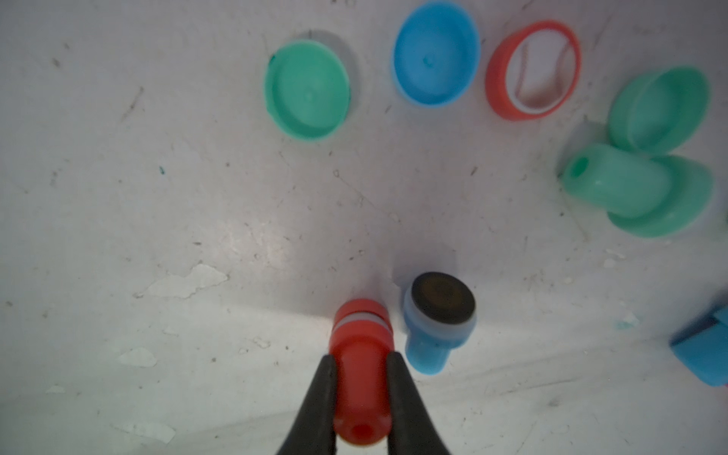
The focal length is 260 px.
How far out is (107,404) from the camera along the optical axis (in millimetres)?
126

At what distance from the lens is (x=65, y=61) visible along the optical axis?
7.9cm

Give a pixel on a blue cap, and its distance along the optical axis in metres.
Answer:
[435,53], 0.081 metres

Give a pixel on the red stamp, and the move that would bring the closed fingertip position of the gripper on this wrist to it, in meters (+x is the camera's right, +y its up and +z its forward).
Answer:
[360, 334], offset (0.000, 0.014, -0.006)

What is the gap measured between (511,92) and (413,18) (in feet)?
0.123

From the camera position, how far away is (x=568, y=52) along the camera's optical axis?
0.259ft

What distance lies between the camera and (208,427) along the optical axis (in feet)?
0.440

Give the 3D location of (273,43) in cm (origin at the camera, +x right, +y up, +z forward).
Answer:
(-2.7, 5.3, 8.1)

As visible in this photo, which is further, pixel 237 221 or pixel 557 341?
pixel 557 341

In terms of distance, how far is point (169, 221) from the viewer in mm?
97

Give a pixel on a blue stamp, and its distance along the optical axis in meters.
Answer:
[437,315], 0.095 meters

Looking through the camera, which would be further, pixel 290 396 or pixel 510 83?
pixel 290 396

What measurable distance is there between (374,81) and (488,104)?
1.60 inches

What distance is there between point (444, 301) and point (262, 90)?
0.315 feet

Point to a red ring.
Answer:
[532,68]

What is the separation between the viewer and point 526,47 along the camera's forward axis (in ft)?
0.257

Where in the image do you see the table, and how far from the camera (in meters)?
[157, 197], 0.094 meters

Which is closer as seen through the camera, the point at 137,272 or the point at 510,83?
the point at 510,83

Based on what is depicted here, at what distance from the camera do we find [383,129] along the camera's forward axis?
9.0 centimetres

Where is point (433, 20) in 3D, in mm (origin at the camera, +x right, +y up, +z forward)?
(22, 57, 77)

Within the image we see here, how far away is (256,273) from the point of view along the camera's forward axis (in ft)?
0.348

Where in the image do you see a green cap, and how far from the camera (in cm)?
(307, 90), 8.3 cm

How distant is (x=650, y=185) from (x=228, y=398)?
0.622ft
